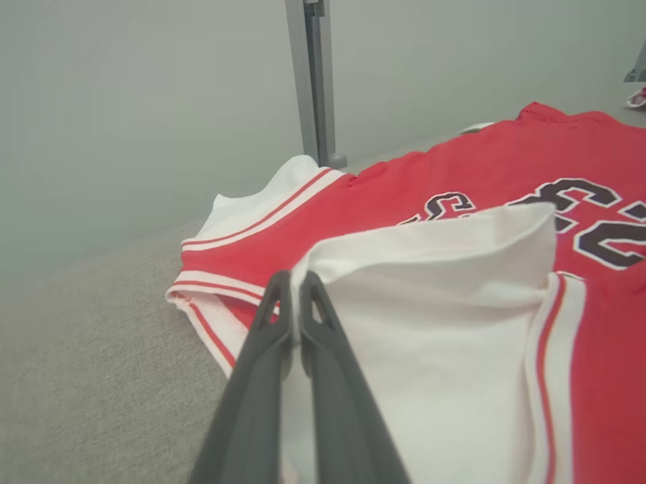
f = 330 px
Does the surface at (484, 274) sit beyond the 190 millimeters mark from the camera? Reply YES or NO.
NO.
Given the surface at (308, 32) and the surface at (561, 20), return the one closer to the camera.
surface at (308, 32)
For this image, determine the depth of the surface at (240, 185). Report lengths in millimeters.
569
Please report the distance between the lens and the surface at (243, 69). Report lengths in millimeters.
487
How far is the surface at (484, 274) away from the surface at (38, 236), in millimeters?
574
